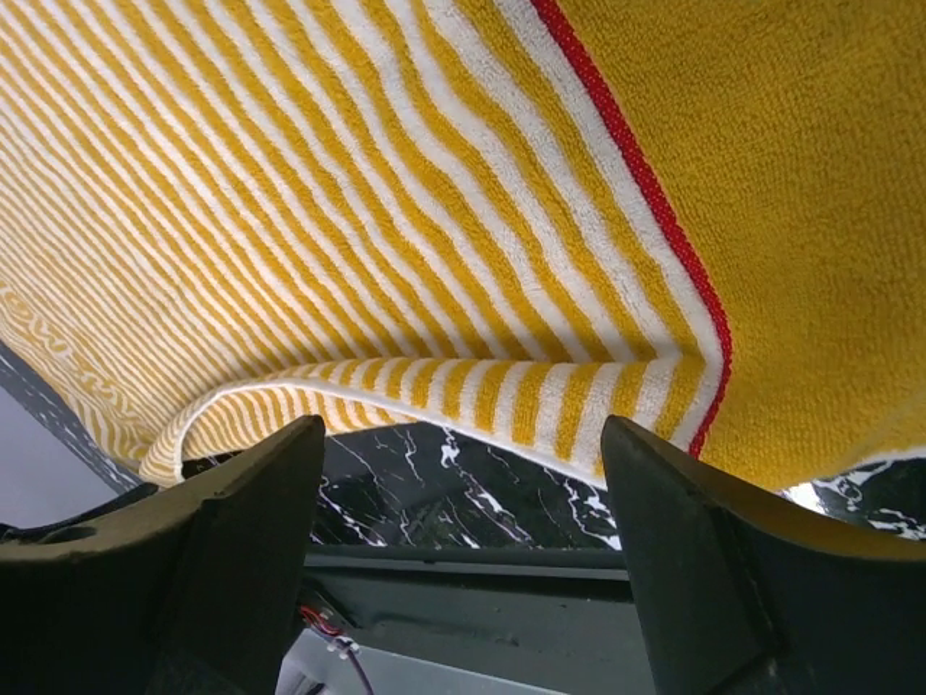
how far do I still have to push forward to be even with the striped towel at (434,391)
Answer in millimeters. 52 mm
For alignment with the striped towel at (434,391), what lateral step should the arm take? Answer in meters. left: 0.011 m
